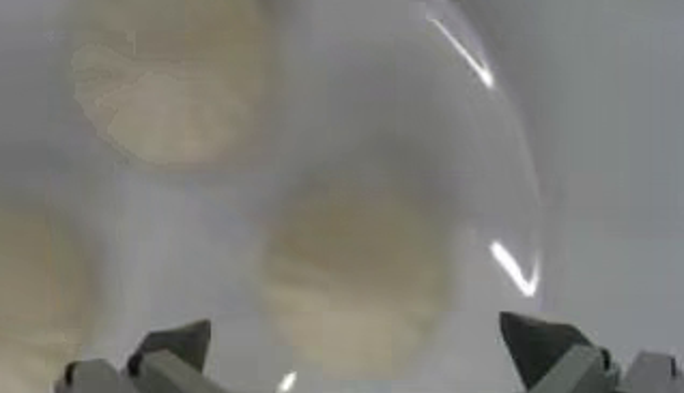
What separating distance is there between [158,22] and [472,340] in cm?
19.2

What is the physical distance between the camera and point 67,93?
10.56 inches

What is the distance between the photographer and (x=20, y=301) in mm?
273

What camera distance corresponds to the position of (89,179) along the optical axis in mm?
275

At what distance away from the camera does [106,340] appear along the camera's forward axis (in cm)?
28.4

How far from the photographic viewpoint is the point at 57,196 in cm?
27.3

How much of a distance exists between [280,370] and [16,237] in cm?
12.0

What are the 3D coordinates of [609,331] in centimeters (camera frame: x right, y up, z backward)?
(13.3, -6.7, -35.7)

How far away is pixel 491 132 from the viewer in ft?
1.016

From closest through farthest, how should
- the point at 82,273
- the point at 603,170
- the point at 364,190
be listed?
1. the point at 82,273
2. the point at 364,190
3. the point at 603,170

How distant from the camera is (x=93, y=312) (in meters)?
0.282

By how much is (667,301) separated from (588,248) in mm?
58

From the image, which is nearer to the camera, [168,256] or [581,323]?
[168,256]

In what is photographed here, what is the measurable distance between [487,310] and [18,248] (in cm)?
19.9

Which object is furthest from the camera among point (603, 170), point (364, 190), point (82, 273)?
point (603, 170)

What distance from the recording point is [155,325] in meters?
0.289

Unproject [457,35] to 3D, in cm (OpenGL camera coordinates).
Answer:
(4.8, 6.8, -29.6)

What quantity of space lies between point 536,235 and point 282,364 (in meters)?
0.127

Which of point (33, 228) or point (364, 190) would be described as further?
point (364, 190)

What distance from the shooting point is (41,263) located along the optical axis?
274 millimetres

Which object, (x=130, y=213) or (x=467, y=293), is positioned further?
(x=467, y=293)

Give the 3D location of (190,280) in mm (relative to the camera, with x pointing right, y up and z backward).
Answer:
(-62, -34, -291)

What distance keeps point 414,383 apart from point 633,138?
16.1 cm
